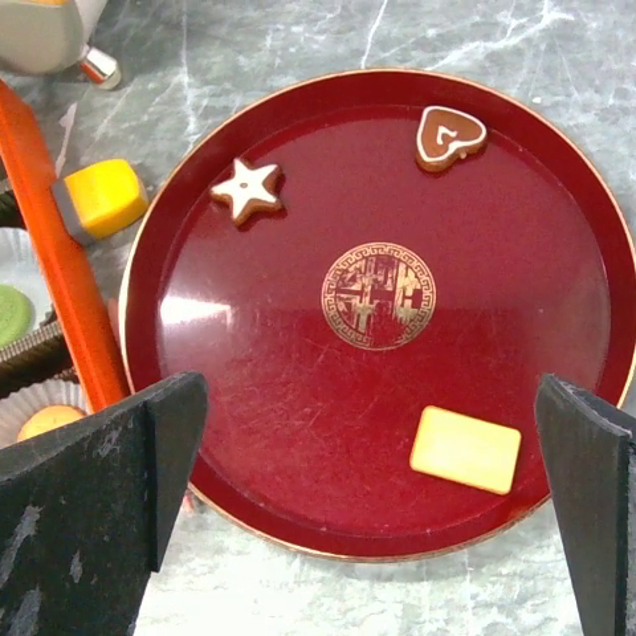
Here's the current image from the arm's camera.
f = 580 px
If the goal is to get the yellow rectangle located at (465,449) nearer the photo's vertical midline, should I tap its right or left side? -> Right.
Counting the star located at (243,192) and the yellow rectangle located at (465,449), how many lie further left in the image than the yellow rectangle located at (465,449): none or one? -> One.
Scanning the gripper left-to-right across the camera view, does it line up with the star located at (243,192) before or after crossing where it is now? -> Before.
